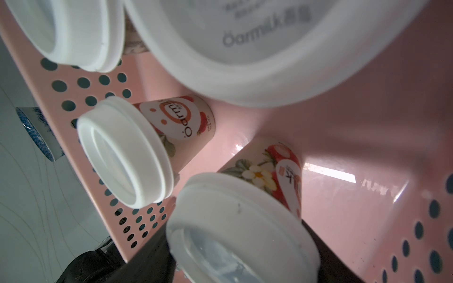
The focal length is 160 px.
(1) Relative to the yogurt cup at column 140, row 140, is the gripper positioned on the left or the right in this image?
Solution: Right.
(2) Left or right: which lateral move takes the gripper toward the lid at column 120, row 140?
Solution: Left.
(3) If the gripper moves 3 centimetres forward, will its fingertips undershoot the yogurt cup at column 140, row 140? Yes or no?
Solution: No.
